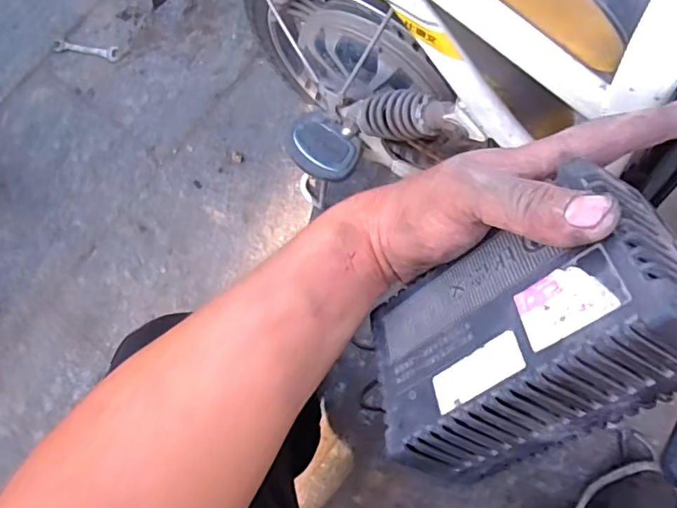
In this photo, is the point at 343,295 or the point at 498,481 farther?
the point at 498,481

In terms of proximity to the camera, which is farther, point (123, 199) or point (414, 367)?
point (123, 199)

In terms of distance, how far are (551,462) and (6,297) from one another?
0.910 meters

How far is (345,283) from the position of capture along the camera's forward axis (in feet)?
0.972

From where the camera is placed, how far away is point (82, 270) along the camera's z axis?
87.4 centimetres

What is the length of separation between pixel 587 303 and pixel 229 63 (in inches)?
33.68

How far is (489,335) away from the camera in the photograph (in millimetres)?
257

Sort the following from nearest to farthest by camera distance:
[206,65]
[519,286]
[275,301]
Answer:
[519,286] → [275,301] → [206,65]

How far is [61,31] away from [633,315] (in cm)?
105.3

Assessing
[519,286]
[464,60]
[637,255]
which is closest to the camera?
[637,255]

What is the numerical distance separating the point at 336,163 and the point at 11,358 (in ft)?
2.102

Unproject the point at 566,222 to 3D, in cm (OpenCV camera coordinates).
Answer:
(9.4, -1.3, 22.7)

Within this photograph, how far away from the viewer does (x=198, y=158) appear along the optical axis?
0.902m

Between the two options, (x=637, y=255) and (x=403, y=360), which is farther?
(x=403, y=360)

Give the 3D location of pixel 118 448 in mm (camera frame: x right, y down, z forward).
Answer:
(-107, 94, 263)

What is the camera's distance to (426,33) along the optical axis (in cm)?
38.0

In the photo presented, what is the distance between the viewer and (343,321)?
0.302 m

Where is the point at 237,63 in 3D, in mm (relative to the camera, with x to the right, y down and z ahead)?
(-183, -344, 937)

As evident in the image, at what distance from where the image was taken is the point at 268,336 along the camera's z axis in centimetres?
28.2

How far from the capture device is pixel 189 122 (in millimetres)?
913

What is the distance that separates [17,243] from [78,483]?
762 millimetres

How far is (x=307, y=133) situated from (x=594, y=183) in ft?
1.394

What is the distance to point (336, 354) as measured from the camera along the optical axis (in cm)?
30.8
